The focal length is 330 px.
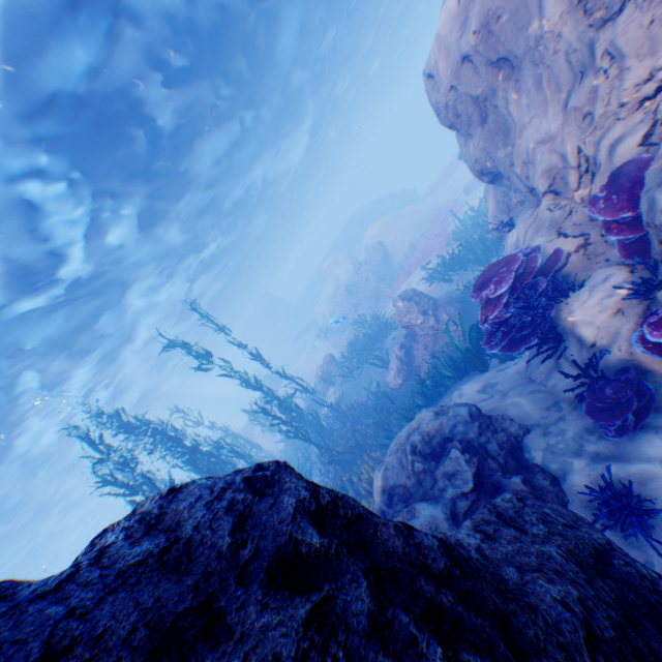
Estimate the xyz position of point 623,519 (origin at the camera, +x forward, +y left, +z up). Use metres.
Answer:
(3.24, -2.86, -1.85)

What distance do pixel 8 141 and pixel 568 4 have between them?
11.7m

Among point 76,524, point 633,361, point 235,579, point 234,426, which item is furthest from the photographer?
point 234,426

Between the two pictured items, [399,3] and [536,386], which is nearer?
[536,386]

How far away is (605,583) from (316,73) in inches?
1057

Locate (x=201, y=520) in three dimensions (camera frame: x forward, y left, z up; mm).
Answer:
(1554, 609, -891)

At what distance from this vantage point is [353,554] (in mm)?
1486

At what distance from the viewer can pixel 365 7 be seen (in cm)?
2200

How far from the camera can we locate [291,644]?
1.14m

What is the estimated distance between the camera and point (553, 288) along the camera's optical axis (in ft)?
15.8

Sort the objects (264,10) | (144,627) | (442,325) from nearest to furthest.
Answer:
(144,627) < (442,325) < (264,10)

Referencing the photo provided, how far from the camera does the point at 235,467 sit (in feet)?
37.2

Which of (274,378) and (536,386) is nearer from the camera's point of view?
(536,386)

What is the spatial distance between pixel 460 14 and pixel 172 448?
43.5 ft

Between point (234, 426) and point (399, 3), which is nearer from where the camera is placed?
point (399, 3)

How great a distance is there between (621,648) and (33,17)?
12431mm

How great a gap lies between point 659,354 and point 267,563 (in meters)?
4.14

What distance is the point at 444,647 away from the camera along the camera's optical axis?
1.17 m

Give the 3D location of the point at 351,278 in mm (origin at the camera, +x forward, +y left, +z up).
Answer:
(28109, -1713, 4436)

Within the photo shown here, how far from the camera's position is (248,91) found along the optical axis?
627 inches

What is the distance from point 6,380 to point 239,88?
1591 centimetres

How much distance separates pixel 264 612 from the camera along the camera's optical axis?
123cm

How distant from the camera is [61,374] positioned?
16.7 meters
